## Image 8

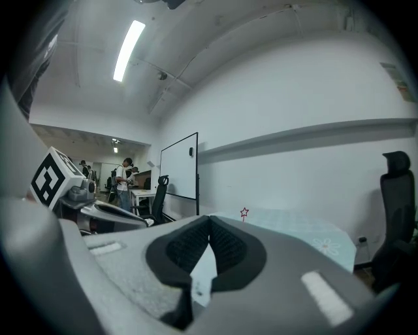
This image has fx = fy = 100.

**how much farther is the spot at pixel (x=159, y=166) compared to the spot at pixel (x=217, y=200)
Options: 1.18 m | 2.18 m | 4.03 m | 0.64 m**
1.18 m

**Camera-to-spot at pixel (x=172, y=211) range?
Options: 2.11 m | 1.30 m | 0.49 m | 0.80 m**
2.11 m

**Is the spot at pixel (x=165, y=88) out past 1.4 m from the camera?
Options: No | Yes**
Yes

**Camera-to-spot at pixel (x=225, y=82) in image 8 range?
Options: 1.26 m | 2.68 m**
1.26 m

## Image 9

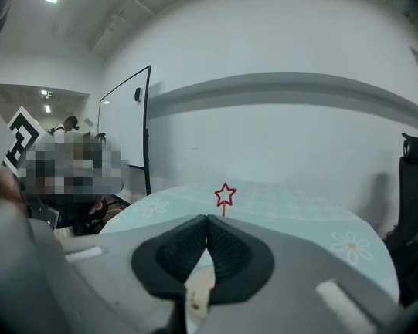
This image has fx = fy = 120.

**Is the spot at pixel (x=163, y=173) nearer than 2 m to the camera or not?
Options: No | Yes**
Yes

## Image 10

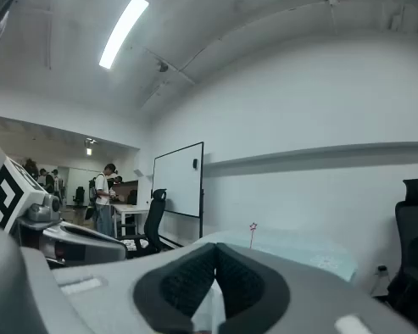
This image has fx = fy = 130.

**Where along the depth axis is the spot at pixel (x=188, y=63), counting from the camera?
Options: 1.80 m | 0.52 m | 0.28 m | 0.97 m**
1.80 m

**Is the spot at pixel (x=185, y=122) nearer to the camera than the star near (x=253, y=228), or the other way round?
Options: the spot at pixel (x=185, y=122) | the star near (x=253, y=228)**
the star near (x=253, y=228)

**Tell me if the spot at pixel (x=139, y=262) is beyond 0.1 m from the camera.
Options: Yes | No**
No

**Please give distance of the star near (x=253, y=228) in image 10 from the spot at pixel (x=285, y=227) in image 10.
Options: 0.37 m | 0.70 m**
0.70 m

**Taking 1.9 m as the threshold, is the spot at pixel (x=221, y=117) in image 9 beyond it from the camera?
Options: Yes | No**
No

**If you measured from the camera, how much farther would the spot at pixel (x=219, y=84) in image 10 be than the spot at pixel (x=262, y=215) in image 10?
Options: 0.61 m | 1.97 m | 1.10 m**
0.61 m

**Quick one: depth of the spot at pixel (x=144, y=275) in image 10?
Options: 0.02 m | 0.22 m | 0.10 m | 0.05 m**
0.05 m

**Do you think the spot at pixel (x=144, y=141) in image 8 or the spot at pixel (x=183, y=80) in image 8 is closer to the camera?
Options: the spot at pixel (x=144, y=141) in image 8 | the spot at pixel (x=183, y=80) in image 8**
the spot at pixel (x=183, y=80) in image 8

